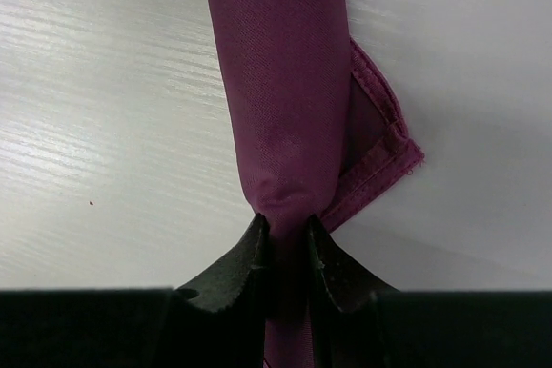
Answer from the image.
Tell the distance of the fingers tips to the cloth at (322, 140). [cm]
About 4.6 cm

